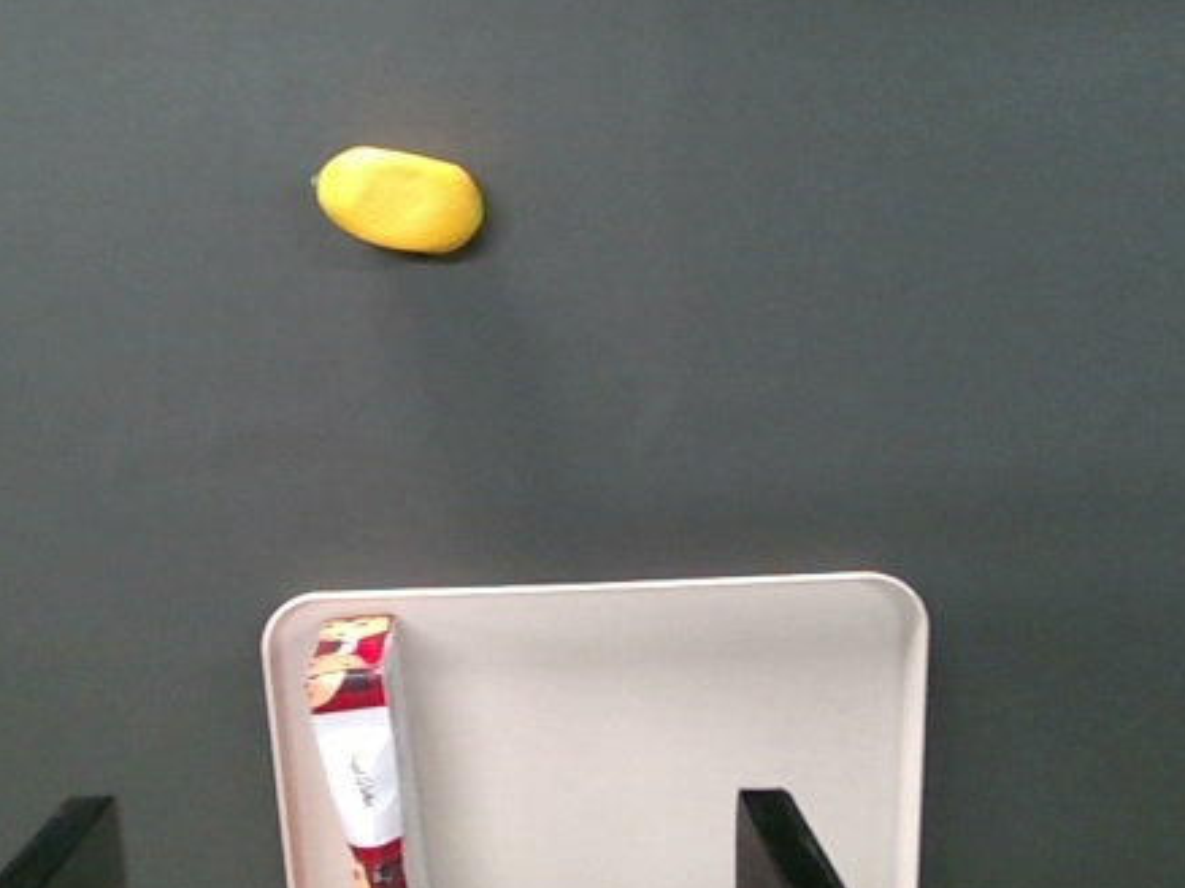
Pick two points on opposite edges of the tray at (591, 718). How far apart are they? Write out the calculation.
Actual size ≈ 37.9 cm
Opposite edges: (279, 799), (919, 778)
Size in pixels = √((919 - 279)² + (799 - 778)²) = 640 px
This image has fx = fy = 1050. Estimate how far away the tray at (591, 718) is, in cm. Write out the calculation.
Depth = focal length · actual size / size in pixels = 1050 · 37.9 / 640 = 62.2 cm
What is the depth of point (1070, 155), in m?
0.543
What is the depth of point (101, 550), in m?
0.608
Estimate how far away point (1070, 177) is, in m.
0.545
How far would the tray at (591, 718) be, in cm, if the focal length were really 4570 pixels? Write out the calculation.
Depth = focal length · actual size / size in pixels = 4570 · 37.9 / 640 = 270.6 cm
